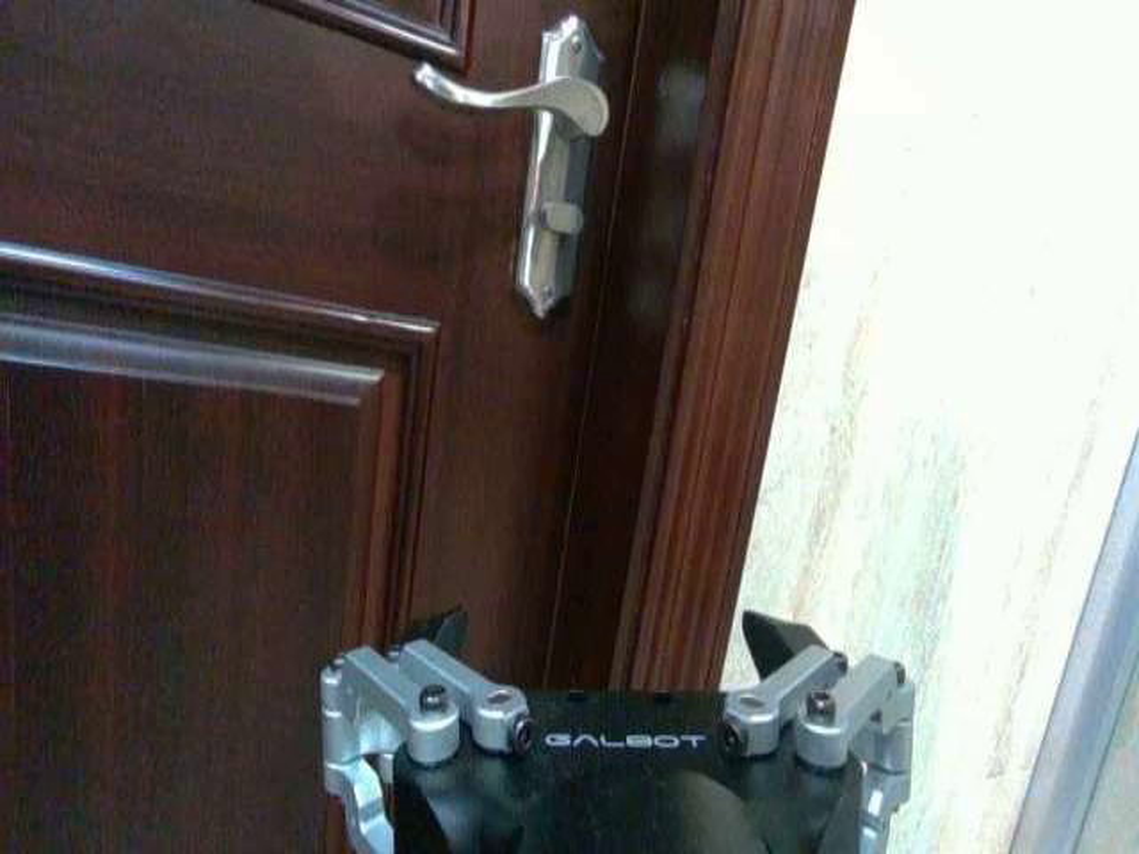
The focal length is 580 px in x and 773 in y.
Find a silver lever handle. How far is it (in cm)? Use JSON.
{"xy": [572, 98], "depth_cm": 35.4}
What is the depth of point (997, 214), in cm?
44.2
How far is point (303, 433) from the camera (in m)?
0.381
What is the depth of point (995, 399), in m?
0.483
